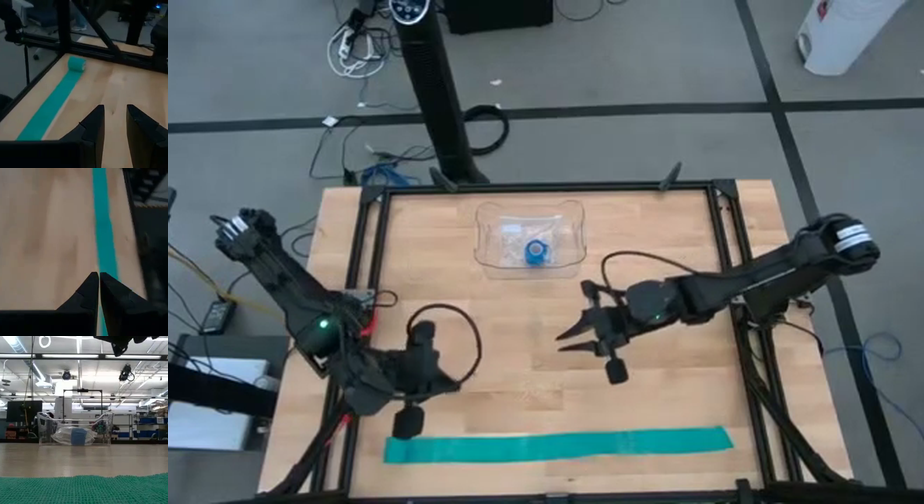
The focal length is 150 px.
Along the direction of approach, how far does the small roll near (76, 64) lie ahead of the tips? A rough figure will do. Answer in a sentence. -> Projected onto the approach axis, the distance from the fingertips to the small roll near (76, 64) comes to 40 centimeters.
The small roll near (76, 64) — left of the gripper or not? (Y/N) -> Y
